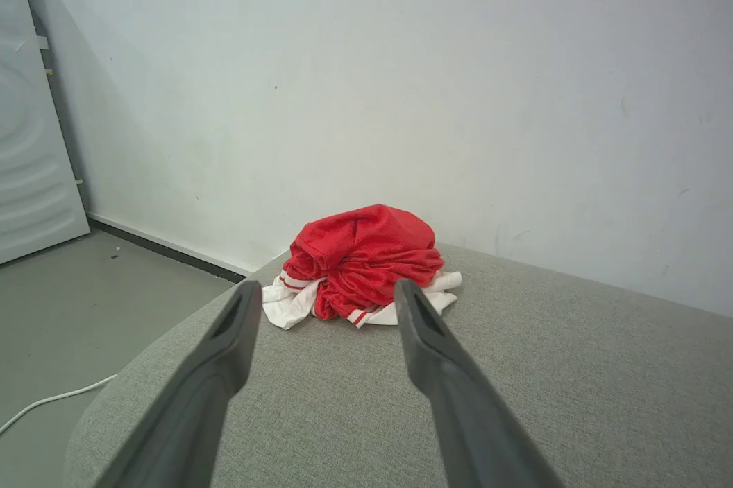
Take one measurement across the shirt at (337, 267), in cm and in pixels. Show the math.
Real span ≈ 18.1 cm
Opposite edges: (280, 271), (444, 261)
Span in the image = √((444 − 280)² + (271 − 261)²) = 164 px
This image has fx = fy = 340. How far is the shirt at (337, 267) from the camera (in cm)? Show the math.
Depth = focal length × real span ÷ span in the image = 340 × 18.1 ÷ 164 = 37.5 cm
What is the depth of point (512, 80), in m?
0.552
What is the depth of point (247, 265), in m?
1.068
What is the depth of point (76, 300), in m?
1.040
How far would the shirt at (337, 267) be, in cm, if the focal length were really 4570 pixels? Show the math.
Depth = focal length × real span ÷ span in the image = 4570 × 18.1 ÷ 164 = 504.4 cm
